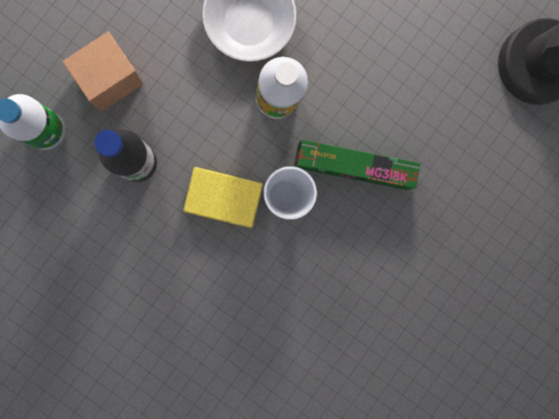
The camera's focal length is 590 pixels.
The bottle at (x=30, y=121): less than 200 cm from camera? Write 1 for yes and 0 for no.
1

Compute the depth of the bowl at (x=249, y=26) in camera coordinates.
92.5 cm

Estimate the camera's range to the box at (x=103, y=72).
82.8 cm

